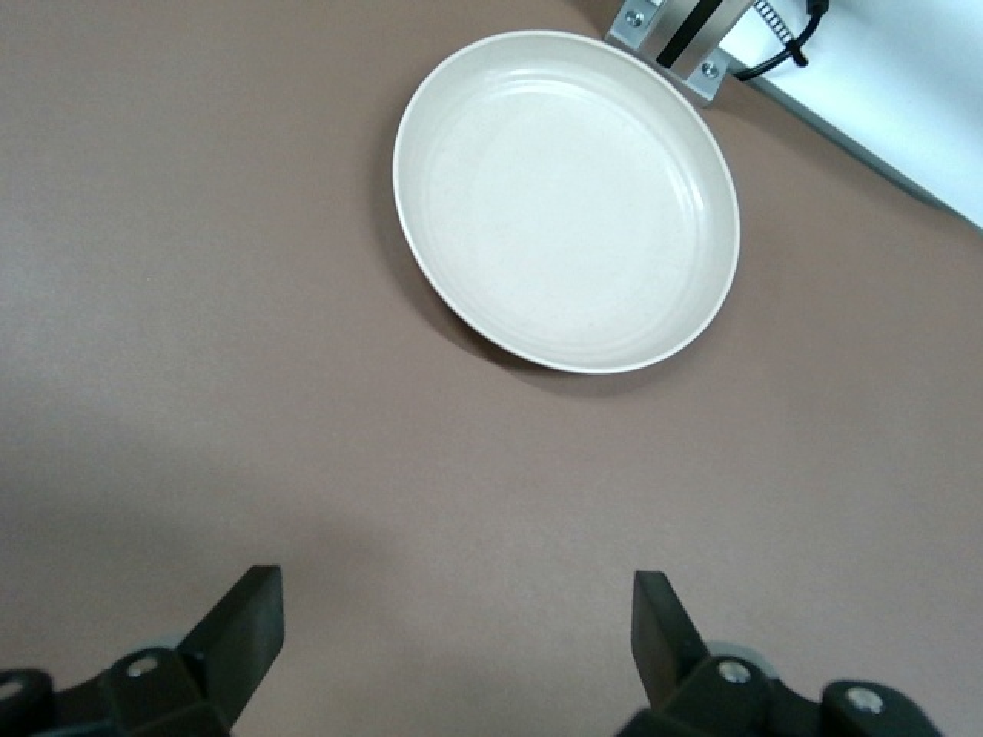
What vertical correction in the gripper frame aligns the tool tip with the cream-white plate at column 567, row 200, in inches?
5.7 up
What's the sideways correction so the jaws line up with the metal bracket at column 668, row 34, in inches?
4.5 to the right
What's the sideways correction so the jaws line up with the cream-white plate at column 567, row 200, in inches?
2.0 to the right
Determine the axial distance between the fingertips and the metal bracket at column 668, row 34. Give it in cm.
22.0
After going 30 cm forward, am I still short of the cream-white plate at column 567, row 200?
No
